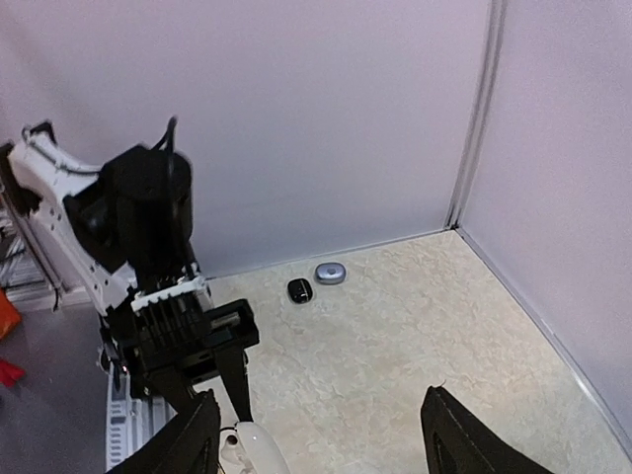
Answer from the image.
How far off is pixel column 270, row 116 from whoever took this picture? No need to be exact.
Approximately 0.58 m.
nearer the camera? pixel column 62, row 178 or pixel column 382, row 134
That's pixel column 62, row 178.
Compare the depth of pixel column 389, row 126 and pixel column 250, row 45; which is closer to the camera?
The closer one is pixel column 250, row 45.
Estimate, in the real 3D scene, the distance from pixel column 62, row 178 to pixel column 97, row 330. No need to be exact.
About 0.41 m, straight-line.
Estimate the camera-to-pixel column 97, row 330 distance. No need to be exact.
I'd estimate 0.57 m.
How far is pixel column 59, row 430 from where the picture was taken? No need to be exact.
0.39 m.
